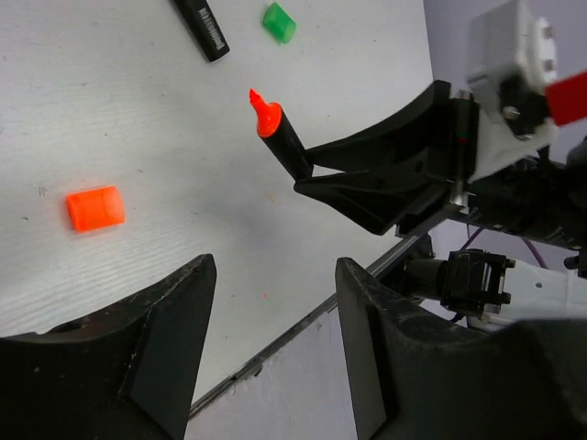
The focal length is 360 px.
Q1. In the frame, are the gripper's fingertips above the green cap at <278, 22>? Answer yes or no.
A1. No.

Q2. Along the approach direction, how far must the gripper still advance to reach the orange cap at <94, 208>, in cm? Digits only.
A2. 7.7

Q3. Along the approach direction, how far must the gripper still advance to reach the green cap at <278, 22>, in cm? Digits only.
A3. 30.0

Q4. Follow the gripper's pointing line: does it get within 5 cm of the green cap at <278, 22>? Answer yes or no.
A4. Yes.

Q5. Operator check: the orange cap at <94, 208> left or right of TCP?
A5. left

